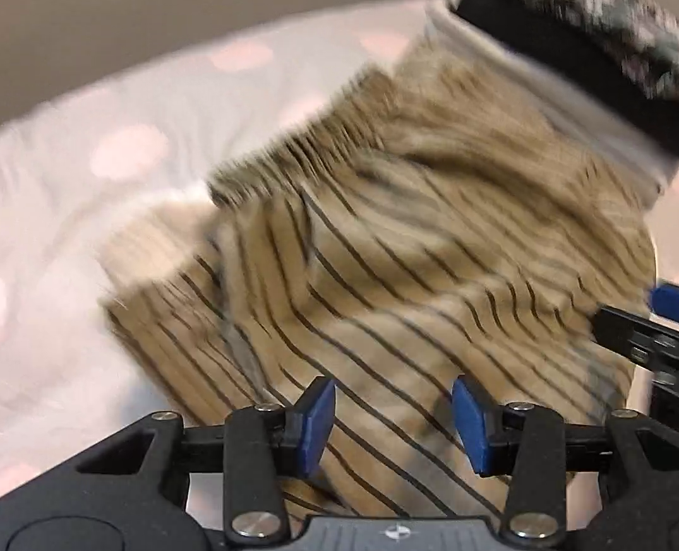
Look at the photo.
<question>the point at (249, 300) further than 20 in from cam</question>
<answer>no</answer>
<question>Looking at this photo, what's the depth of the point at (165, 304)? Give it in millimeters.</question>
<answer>183 mm</answer>
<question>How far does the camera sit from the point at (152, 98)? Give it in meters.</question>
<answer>0.424 m</answer>
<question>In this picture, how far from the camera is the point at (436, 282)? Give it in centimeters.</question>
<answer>19.6 cm</answer>
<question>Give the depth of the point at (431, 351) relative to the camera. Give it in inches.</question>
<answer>6.9 in</answer>
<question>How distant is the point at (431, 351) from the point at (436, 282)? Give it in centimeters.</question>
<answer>3.3 cm</answer>
